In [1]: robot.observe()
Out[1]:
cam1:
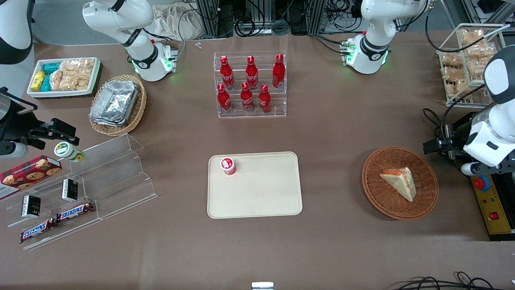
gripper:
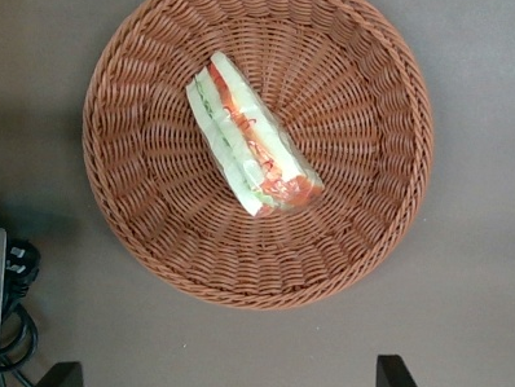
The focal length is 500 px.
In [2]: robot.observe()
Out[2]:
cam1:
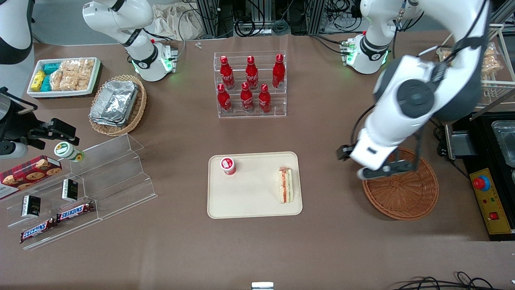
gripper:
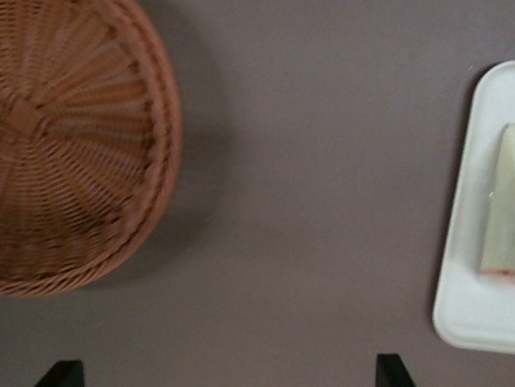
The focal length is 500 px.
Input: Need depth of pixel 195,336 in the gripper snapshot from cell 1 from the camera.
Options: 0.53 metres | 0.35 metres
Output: 0.53 metres
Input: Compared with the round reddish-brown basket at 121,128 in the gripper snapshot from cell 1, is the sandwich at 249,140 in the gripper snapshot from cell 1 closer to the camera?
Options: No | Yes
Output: Yes
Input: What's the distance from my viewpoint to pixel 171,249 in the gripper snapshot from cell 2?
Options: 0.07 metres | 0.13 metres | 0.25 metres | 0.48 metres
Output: 0.48 metres
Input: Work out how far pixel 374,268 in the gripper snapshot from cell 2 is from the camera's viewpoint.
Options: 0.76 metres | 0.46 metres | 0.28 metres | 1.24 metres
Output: 0.46 metres
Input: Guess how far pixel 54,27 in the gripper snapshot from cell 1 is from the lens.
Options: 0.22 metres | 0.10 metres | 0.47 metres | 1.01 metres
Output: 0.47 metres
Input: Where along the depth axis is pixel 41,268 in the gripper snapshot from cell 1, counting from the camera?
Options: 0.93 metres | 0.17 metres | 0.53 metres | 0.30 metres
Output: 0.53 metres
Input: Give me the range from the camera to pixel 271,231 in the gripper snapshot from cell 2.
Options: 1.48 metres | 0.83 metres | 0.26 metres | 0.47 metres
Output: 0.47 metres
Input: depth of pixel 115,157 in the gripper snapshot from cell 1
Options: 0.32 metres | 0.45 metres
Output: 0.45 metres
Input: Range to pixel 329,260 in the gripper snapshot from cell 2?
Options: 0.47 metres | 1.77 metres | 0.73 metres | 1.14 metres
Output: 0.47 metres
